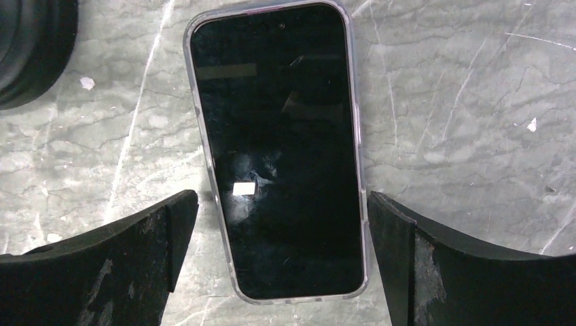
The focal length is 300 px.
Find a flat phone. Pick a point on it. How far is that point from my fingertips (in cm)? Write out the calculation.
Where the fingertips would meet: at (281, 198), depth ≈ 14.9 cm
Flat phone: at (278, 150), depth ≈ 14.1 cm
Ahead = object depth − fingertip depth = 14.1 − 14.9 = -0.8 cm
Right of the fingertips ≈ -0.1 cm
Down from the fingertips ≈ -2.4 cm
Distance = √(ahead² + right² + down²) = √((-0.8)² + (-0.1)² + (-2.4)²) = 2.5 cm
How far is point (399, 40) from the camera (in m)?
0.137
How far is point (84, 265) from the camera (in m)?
0.070
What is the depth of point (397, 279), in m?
0.107
